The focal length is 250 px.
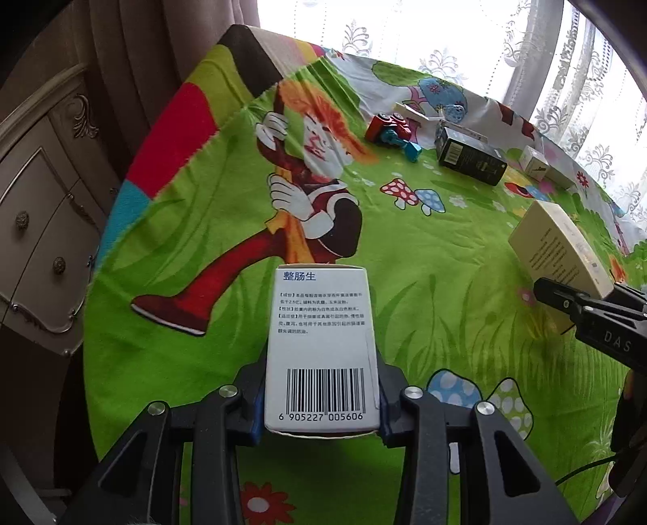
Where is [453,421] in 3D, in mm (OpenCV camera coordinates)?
(45, 48, 65)

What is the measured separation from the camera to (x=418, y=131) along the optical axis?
0.940 feet

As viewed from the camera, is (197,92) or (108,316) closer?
(108,316)

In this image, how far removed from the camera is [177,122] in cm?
9.9

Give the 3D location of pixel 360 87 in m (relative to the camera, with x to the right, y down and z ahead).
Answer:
(0.061, -0.274, 0.277)

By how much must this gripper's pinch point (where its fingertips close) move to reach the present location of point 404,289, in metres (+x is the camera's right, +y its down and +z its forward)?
(0.057, -0.028, 0.028)

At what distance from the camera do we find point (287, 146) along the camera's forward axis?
0.166 m

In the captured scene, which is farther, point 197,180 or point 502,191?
point 502,191

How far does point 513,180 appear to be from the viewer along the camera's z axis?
0.842 ft

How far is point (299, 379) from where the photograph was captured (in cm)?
8.1

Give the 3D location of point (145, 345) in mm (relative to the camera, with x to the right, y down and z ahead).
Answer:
(-78, 30, 91)

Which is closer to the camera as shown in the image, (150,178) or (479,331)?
(150,178)

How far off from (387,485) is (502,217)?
26.3 centimetres

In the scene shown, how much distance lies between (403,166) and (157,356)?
0.866 feet

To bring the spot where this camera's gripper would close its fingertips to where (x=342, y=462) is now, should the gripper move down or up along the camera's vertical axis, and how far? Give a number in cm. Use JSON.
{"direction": "down", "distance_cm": 6.1}

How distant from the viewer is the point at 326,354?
0.282 feet

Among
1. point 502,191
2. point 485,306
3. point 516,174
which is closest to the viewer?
point 485,306

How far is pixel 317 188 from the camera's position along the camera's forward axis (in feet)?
0.607

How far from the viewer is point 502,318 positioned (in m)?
0.149

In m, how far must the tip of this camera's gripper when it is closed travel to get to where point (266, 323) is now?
0.030

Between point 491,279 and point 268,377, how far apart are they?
0.596 ft

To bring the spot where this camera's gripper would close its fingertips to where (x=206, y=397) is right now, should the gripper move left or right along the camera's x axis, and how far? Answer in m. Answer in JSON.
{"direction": "left", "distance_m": 0.037}

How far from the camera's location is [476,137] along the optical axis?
0.789 ft

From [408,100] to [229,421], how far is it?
404 millimetres

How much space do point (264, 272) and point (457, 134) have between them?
0.879ft

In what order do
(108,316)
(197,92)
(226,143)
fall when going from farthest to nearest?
(226,143), (197,92), (108,316)

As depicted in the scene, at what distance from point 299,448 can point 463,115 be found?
48.3 cm
